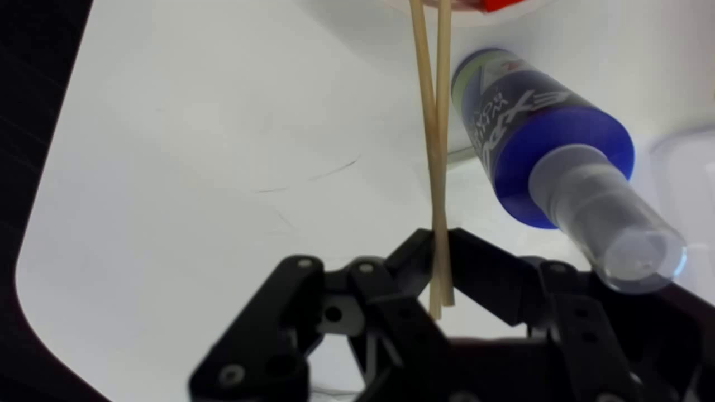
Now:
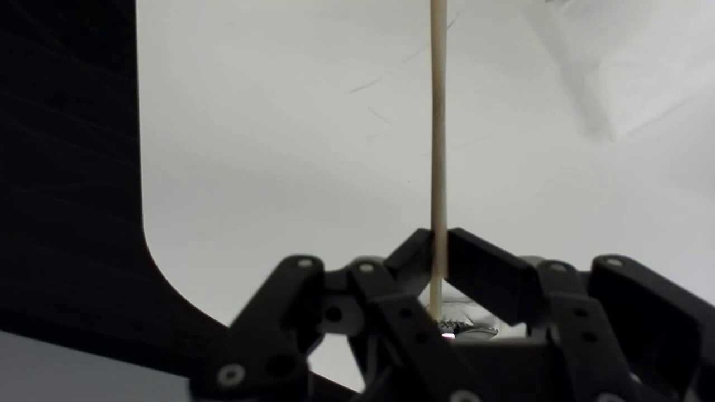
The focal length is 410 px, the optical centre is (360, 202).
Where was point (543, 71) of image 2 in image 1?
[422, 219]
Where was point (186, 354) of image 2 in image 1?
[33, 385]
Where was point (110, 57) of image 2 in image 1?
[43, 57]
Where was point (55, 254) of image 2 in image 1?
out of view
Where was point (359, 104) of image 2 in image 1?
[265, 206]
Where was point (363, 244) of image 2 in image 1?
hidden
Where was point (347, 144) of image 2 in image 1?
[247, 237]
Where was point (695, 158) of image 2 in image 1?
hidden
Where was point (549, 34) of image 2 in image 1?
[429, 194]
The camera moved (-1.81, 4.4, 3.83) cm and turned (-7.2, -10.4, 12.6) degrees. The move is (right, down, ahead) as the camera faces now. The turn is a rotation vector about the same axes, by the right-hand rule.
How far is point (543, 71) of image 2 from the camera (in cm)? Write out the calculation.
Same point in image 1: (422, 219)
Lens distortion: small
With the camera's turn undone = (422, 219) rotated by (7.2, 10.4, -12.6) degrees = (498, 144)
Shift in y = 144 − 71 = 73 px
Pixels from centre = 144 − 202 = -58 px
Depth = (focal length × move down − pixels from centre × move ahead) ÷ shift = (410 × 4.4 − (-58) × 3.83) ÷ 73 = (1804 − (-222.14)) ÷ 73 = 2026.14 ÷ 73 = 27.8 cm
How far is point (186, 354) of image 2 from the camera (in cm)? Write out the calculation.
Same point in image 1: (33, 385)
Lens distortion: small
With the camera's turn undone = (33, 385) rotated by (7.2, 10.4, -12.6) degrees = (186, 360)
Shift in y = 360 − 354 = 6 px, too small to triangulate
Depth by eye ≈ 203.4 cm
